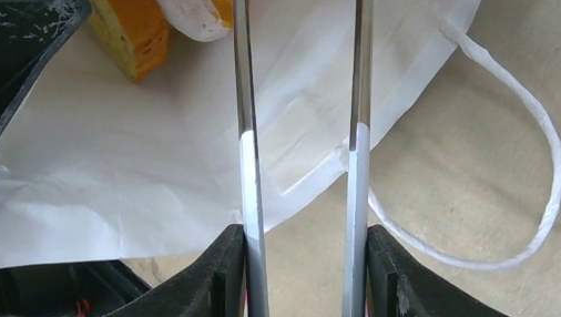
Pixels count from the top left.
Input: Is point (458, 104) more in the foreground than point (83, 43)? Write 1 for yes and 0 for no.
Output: 1
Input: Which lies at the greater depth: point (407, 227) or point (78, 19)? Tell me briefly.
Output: Farther: point (407, 227)
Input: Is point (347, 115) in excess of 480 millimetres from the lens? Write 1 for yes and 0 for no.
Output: 0
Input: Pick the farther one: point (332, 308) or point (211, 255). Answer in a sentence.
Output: I'd go with point (332, 308).
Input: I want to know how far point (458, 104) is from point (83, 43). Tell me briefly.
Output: Roughly 214 millimetres in a straight line.
